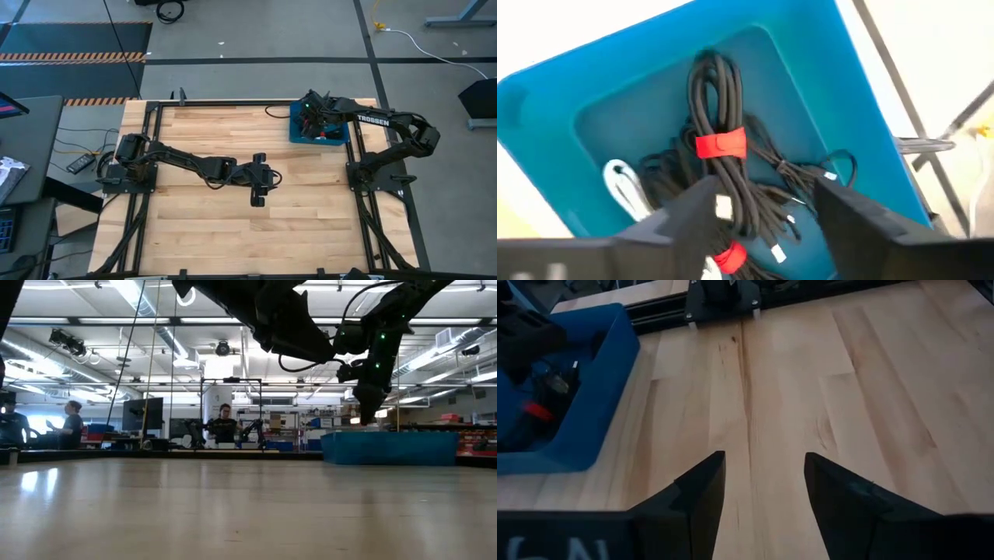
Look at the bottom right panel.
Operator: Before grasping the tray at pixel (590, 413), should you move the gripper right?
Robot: No.
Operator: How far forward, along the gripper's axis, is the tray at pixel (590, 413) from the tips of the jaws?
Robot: Approx. 0.191m.
